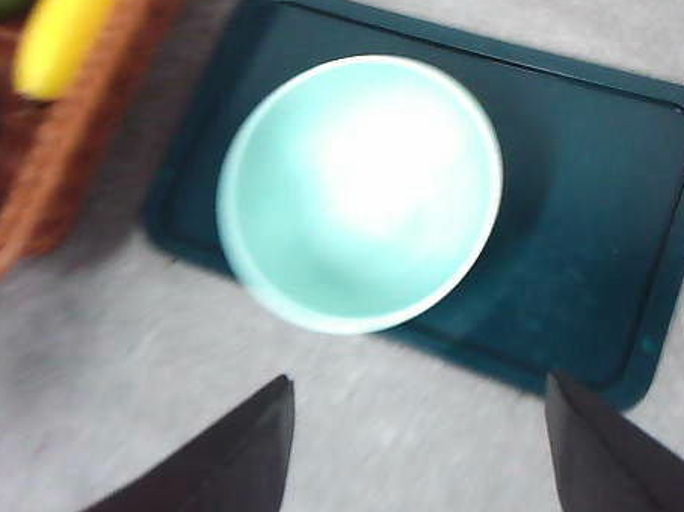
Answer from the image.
axial distance tip to the brown wicker basket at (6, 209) - 0.185 m
sideways alignment to the teal bowl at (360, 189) - 0.029 m left
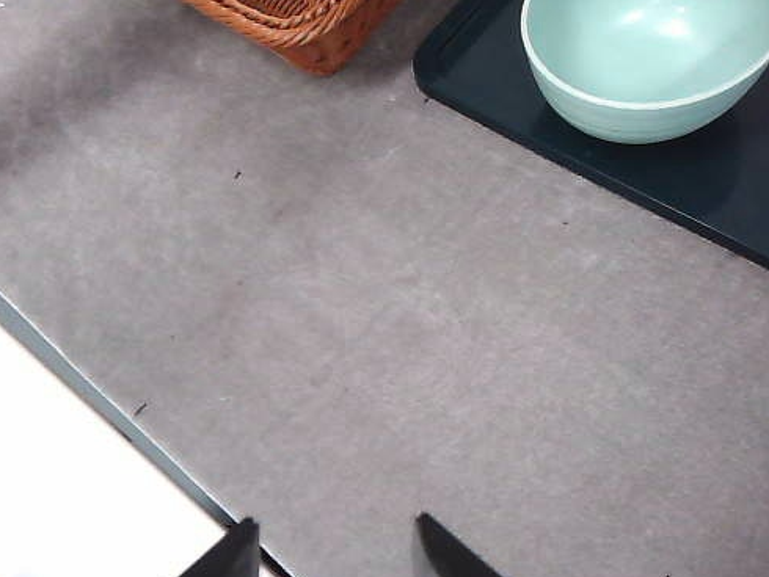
axial distance tip to the teal bowl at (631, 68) - 0.317 m
sideways alignment to the teal bowl - 0.162 m right
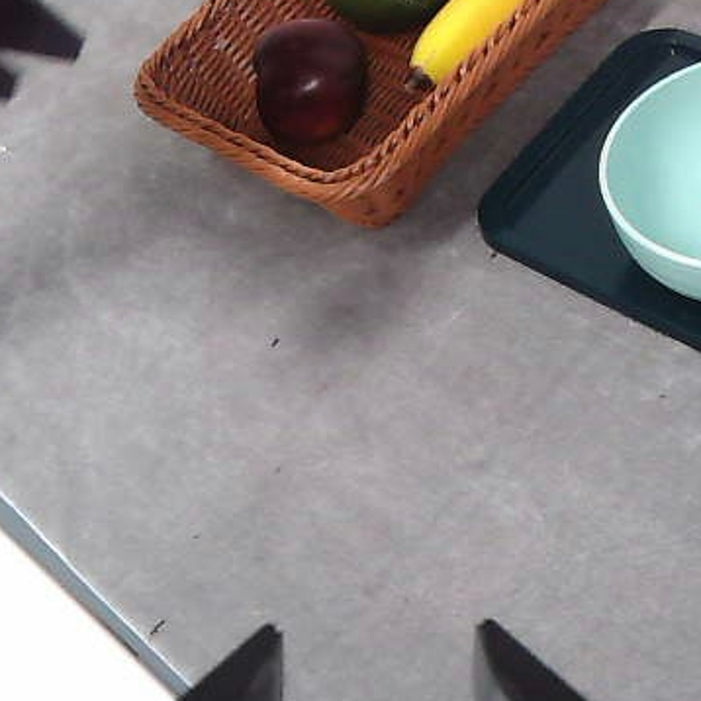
axial distance tip to the yellow banana - 0.414 m
sideways alignment to the yellow banana - 0.048 m right
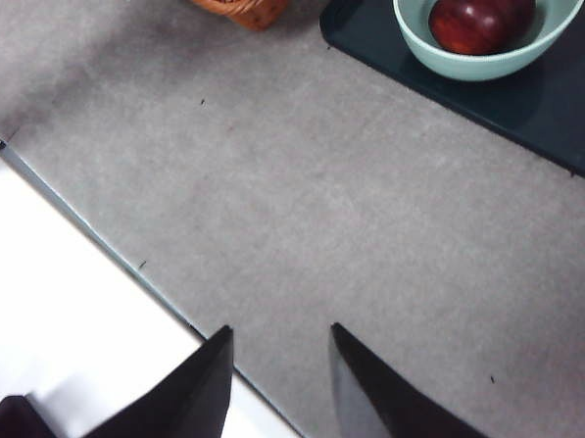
axial distance tip to the teal bowl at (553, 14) - 0.234 m
sideways alignment to the basket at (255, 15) - 0.021 m left
